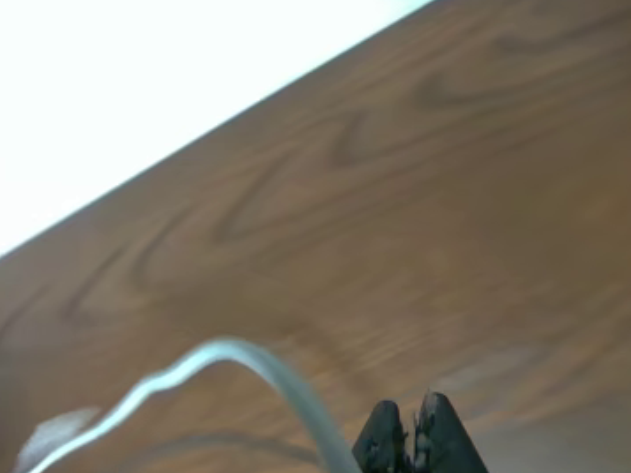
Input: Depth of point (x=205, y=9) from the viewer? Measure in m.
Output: 0.448 m
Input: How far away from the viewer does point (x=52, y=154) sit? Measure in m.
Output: 0.558 m
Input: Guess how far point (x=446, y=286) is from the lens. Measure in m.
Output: 0.441 m
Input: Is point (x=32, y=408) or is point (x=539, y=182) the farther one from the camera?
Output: point (x=32, y=408)
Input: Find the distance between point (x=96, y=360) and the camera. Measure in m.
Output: 0.599 m
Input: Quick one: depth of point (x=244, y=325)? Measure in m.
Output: 0.524 m
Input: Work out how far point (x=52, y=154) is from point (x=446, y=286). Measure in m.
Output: 0.376 m
